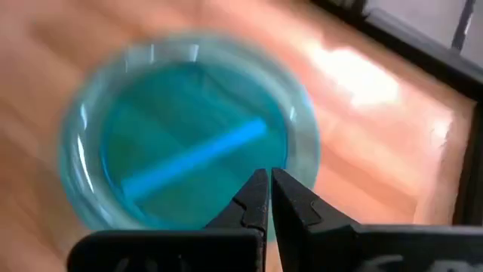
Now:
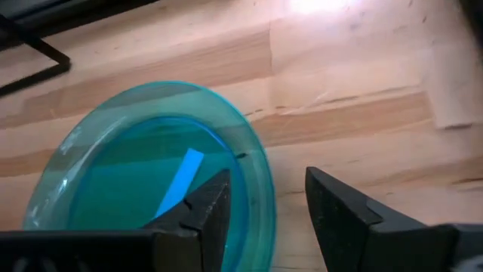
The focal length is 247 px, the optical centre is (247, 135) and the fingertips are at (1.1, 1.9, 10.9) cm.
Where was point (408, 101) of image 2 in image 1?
[405, 198]
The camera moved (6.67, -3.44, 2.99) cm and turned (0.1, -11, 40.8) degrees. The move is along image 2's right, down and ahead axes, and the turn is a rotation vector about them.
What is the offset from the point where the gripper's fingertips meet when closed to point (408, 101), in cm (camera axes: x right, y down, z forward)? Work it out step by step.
Match in image 1: (405, 198)
Lens distortion: small
Without the rotation = (405, 198) rotated by (-0.1, 11, -40.8) degrees = (483, 52)
Disparity in x = 483 − 408 = 75 px
Pixels from centre = 483 − 247 = 236 px
Depth = (focal length × move right − pixels from centre × move ahead) ÷ disparity = (247 × 6.67 − 236 × 2.99) ÷ 75 = (1647.49 − 705.64) ÷ 75 = 941.85 ÷ 75 = 12.6 cm
Right of the camera = (x − centre x) × depth ÷ focal length = (408 − 247) × 12.6 ÷ 247 = 8.2 cm
Down from the camera = (y − centre y) × depth ÷ focal length = (101 − 135) × 12.6 ÷ 247 = -1.7 cm
From the fingertips = (right, down, depth) − fingertips = (8.2, -1.7, 12.6) − (1.1, 1.9, 10.9) = (7.1, -3.6, 1.7) cm
Between the fingers? no
